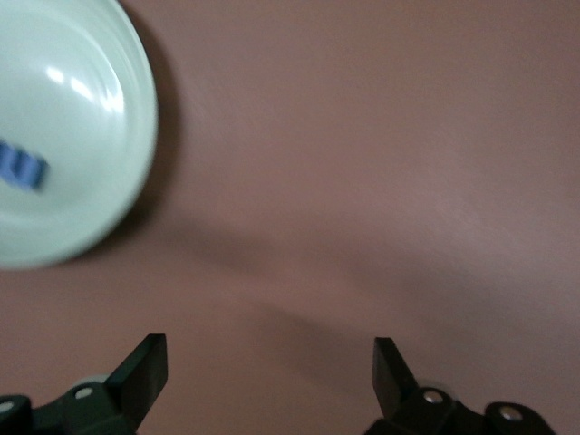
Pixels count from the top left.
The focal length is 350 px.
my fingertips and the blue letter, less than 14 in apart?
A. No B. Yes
B.
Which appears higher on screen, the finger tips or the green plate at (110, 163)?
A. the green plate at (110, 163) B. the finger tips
A.
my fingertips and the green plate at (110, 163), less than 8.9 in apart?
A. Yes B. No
A.
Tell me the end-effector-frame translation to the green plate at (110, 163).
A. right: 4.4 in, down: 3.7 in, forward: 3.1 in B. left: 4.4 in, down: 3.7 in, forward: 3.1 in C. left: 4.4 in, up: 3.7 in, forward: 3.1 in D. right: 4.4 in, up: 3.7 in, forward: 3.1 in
C.
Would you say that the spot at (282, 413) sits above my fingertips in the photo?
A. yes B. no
B.
